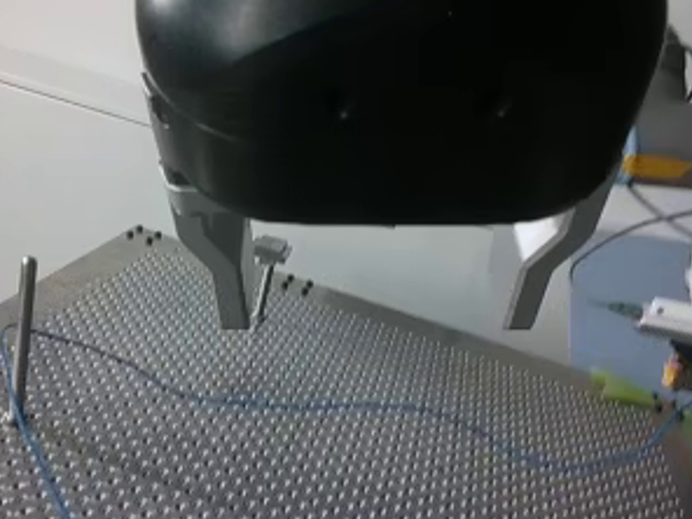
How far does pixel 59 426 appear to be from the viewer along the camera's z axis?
621 mm

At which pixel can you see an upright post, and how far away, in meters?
(24, 326), 0.576 meters

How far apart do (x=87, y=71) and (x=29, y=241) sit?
1.448ft

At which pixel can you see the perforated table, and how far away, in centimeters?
(405, 475), 68.7 centimeters

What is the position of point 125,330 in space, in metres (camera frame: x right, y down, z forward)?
(-0.250, 0.081, 0.794)

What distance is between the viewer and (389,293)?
1.51 m

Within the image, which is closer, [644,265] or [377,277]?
[644,265]

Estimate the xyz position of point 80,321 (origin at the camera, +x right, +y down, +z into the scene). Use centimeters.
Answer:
(-29.7, 6.9, 78.7)

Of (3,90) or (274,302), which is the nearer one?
(274,302)

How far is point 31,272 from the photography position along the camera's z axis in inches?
22.02

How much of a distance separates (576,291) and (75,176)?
3.549ft

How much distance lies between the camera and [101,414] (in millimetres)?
651

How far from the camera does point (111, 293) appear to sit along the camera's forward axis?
85.9cm

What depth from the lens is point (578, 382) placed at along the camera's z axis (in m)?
0.97

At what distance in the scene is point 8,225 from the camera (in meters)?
1.66

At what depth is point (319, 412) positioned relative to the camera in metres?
0.74

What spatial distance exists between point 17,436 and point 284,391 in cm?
27.1

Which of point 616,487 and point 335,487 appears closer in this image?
point 335,487

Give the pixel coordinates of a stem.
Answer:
(265, 293)

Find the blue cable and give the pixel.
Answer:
[347, 405]

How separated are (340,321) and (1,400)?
1.453 feet
